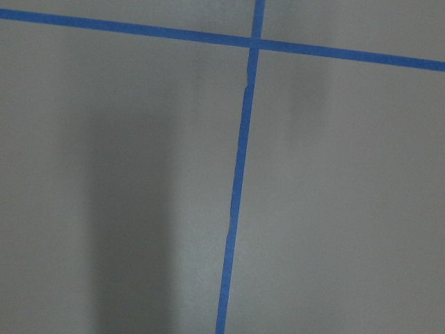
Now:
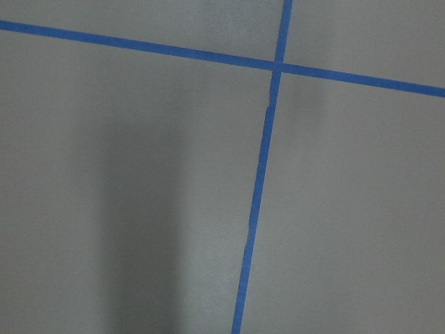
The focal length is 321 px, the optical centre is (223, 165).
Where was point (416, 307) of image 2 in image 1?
[408, 293]
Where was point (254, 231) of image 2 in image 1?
[236, 220]
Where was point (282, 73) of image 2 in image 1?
[260, 50]
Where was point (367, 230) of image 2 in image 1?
[355, 215]
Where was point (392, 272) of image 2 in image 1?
[382, 257]
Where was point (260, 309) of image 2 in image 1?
[245, 300]
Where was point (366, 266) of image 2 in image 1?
[355, 252]
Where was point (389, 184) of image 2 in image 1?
[378, 165]
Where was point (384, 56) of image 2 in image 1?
[369, 27]
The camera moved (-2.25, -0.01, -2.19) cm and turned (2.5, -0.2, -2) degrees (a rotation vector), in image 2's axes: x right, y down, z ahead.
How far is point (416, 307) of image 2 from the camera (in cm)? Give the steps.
Match in image 1: (408, 293)
Lens distortion: small
Corrected for the turn = (408, 293) rotated by (-2.5, 0.2, 2) degrees = (408, 316)
Shift in y = 316 − 307 = 9 px, too small to triangulate
Depth ≈ 37.7 cm
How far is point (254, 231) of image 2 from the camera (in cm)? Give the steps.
Match in image 1: (236, 220)
Lens distortion: small
Corrected for the turn = (236, 220) rotated by (-2.5, 0.2, 2) degrees = (235, 235)
Shift in x = 235 − 254 = -19 px
Pixels from centre = 235 − 223 = 12 px
Depth = (focal length × move right − pixels from centre × move ahead) / shift = (321 × (-2.25) − 12 × (-2.19)) / (-19) = (-722.25 − (-26.28)) / (-19) = -695.97 / (-19) = 36.6 cm
